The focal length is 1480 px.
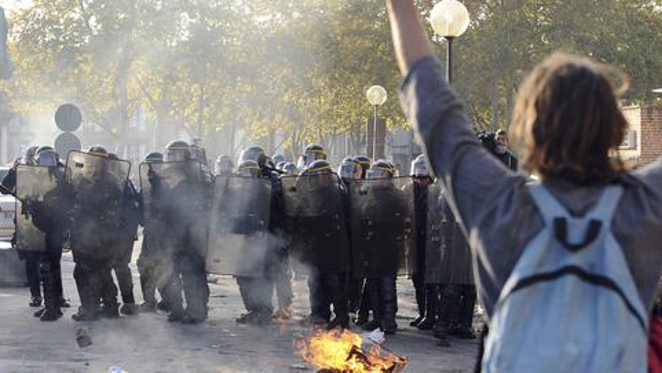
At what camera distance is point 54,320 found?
15714 mm

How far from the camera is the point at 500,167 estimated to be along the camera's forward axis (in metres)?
2.97

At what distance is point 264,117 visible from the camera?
56.3 m

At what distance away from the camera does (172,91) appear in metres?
56.3

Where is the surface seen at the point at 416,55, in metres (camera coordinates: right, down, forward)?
(0.18, -0.28, 3.13)

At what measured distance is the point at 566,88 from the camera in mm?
2912

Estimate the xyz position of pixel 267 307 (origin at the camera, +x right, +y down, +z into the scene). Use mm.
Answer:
(-678, 1298, 15857)

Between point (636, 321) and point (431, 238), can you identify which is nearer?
point (636, 321)

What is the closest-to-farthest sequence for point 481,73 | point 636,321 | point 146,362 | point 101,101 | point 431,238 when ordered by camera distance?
point 636,321
point 146,362
point 431,238
point 481,73
point 101,101

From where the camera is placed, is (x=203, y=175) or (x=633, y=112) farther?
(x=633, y=112)

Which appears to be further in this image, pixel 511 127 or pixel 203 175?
pixel 203 175

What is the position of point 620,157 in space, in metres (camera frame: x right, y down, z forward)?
(0.59, -0.06, 2.99)

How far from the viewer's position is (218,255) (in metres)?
16.1

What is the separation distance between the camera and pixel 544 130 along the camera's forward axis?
9.56ft

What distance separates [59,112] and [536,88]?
25.1 meters

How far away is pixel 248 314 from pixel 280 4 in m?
34.4

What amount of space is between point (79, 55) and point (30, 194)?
38.0 meters

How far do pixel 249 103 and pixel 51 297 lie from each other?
38421mm

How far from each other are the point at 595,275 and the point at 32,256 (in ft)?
47.4

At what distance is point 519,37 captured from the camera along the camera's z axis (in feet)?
127

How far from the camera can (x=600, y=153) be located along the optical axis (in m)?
2.90

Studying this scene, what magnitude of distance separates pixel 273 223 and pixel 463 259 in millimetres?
2229

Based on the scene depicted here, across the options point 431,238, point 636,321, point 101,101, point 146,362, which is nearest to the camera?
point 636,321
